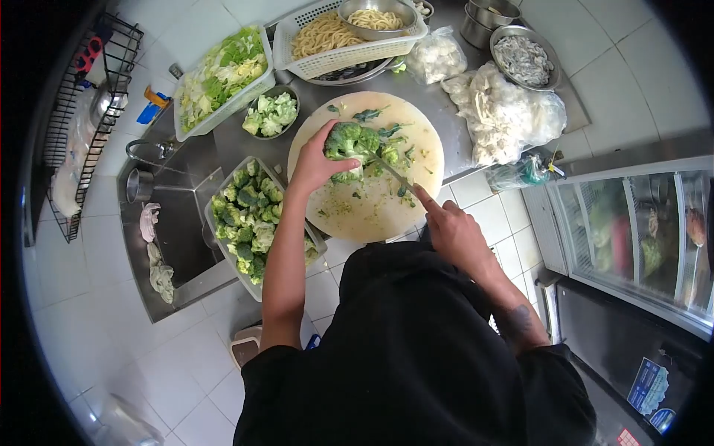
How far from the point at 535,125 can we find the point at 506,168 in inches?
15.49

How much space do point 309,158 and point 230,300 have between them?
1.175m

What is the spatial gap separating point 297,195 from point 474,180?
1.272m

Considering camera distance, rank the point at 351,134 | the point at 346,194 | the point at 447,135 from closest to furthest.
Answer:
the point at 351,134, the point at 346,194, the point at 447,135

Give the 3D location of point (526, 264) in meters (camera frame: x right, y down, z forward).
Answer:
(1.086, 0.256, 1.379)

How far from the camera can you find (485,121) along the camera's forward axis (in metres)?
0.527

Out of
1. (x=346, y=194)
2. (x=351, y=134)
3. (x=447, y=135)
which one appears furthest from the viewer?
(x=447, y=135)

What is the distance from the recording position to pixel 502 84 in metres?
0.443

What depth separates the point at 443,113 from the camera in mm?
584

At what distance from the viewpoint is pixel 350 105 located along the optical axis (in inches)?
19.55

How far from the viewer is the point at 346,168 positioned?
1.312ft

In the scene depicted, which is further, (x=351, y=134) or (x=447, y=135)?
(x=447, y=135)

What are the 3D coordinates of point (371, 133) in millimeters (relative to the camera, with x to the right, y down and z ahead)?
(-8, -184, 415)

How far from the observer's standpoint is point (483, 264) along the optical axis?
308mm

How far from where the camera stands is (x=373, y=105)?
492 mm

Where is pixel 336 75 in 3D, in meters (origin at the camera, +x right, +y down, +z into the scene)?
(-0.106, -0.415, 0.516)

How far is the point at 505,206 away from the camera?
1.372m

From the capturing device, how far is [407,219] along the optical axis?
0.491 meters

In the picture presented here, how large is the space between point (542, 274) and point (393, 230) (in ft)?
4.917

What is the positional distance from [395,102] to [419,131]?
9.2 centimetres

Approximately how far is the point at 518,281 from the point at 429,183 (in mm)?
1388
